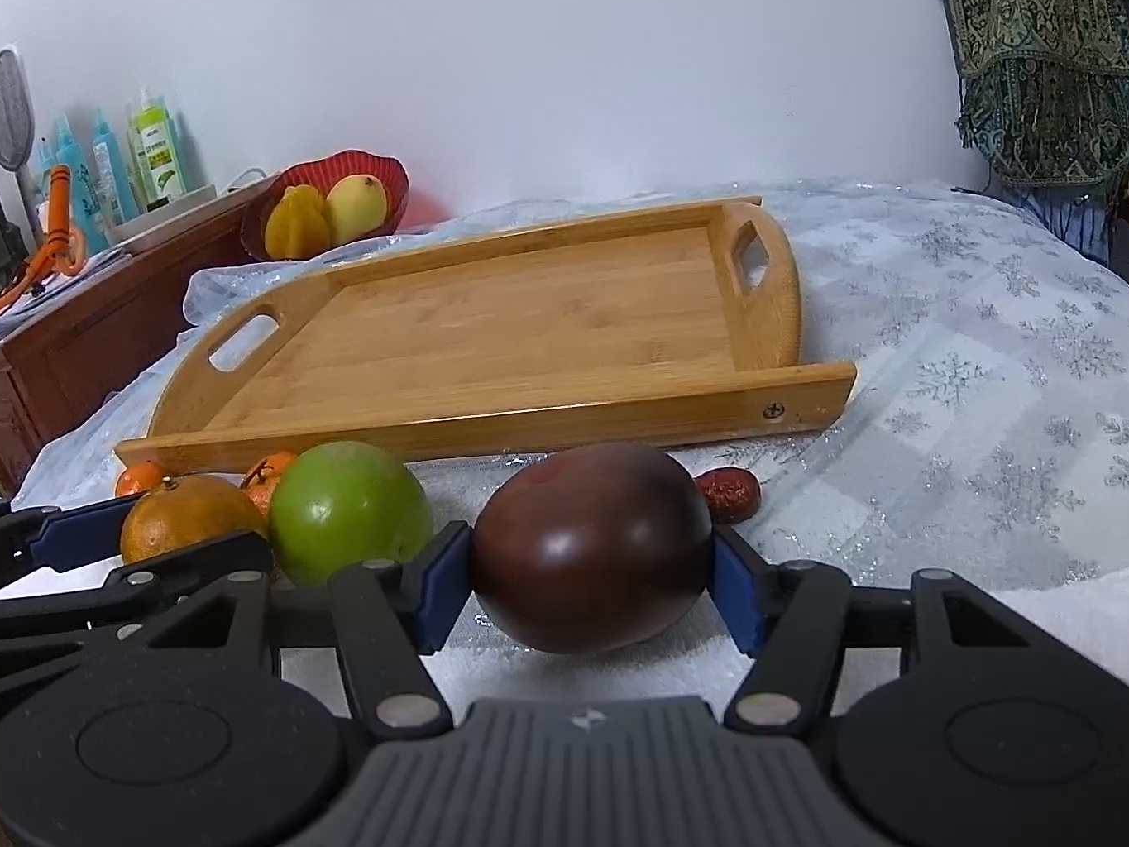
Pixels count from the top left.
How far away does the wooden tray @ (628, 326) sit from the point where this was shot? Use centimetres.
Approximately 31.5cm
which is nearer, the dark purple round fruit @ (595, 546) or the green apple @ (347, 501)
The dark purple round fruit
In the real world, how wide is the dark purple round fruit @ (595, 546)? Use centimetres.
Approximately 5.3cm
